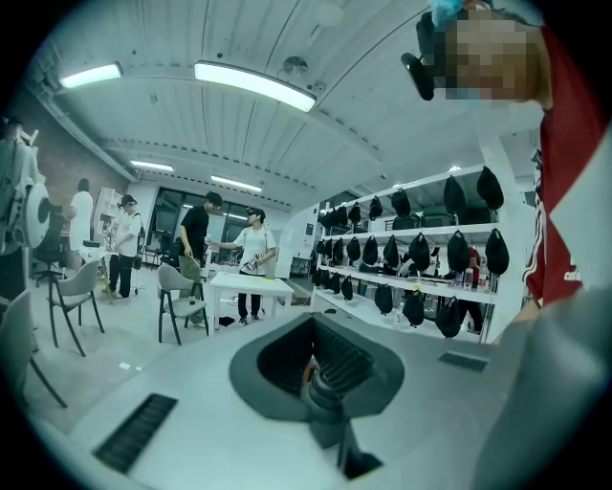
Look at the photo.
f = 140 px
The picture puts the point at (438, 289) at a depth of 0.75 metres.
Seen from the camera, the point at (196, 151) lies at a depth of 2.28 metres.
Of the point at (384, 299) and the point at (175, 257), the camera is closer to the point at (384, 299).
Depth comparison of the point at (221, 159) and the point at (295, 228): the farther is the point at (295, 228).
